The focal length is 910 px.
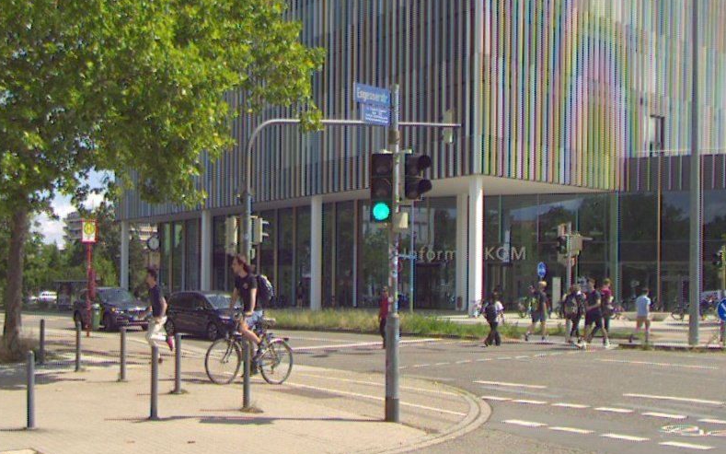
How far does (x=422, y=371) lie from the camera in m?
17.8

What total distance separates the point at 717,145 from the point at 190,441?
72.0 meters

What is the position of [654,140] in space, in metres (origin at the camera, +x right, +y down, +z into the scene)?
(20.04, -5.73, 69.15)

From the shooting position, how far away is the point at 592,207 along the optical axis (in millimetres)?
65568

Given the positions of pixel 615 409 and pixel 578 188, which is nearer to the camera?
pixel 615 409

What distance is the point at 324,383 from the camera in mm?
14115

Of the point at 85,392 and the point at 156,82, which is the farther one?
the point at 156,82

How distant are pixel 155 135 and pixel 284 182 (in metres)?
53.6

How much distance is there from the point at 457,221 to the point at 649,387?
51.1 meters

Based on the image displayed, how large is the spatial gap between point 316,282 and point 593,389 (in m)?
52.1

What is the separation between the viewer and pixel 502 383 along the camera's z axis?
15.5m

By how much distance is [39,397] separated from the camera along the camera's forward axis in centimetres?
1119

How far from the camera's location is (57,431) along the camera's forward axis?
899 cm

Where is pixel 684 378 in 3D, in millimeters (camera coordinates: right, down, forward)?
(5285, 2478, 16317)

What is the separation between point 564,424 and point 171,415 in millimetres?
4477

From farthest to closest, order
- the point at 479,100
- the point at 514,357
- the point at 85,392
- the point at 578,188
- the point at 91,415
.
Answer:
the point at 578,188 → the point at 479,100 → the point at 514,357 → the point at 85,392 → the point at 91,415

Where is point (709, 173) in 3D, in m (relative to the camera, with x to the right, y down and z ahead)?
(22.03, -3.17, 64.22)

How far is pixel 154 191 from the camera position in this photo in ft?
46.7

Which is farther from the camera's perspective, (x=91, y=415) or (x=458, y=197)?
(x=458, y=197)

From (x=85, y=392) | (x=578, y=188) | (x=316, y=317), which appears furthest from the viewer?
(x=578, y=188)

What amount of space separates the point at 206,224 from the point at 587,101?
31.7 m

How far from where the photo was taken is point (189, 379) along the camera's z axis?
13.2m

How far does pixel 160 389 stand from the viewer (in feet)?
39.6
